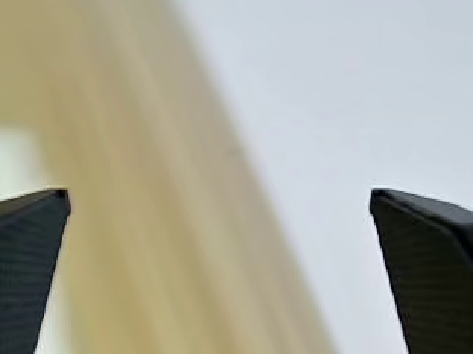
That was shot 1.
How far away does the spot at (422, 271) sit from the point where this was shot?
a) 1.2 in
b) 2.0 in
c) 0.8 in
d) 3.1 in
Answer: d) 3.1 in
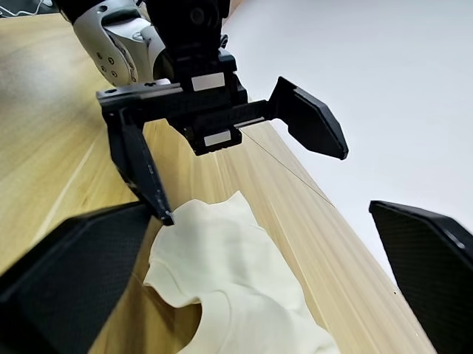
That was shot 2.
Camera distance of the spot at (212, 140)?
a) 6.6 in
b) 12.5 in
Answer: a) 6.6 in
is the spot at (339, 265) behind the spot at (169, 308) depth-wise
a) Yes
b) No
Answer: a) Yes
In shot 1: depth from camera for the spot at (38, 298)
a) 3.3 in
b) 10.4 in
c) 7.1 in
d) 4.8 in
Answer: a) 3.3 in
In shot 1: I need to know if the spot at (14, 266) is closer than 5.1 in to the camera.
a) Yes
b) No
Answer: a) Yes
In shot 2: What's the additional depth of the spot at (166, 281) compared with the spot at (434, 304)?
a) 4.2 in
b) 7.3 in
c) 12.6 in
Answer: a) 4.2 in
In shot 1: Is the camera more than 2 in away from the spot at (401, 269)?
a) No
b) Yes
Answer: b) Yes
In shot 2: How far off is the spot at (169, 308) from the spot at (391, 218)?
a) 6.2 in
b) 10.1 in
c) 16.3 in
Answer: a) 6.2 in
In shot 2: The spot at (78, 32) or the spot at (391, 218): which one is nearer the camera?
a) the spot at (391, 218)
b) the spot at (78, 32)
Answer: a) the spot at (391, 218)
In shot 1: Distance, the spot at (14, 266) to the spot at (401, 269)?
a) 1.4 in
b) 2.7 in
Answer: b) 2.7 in
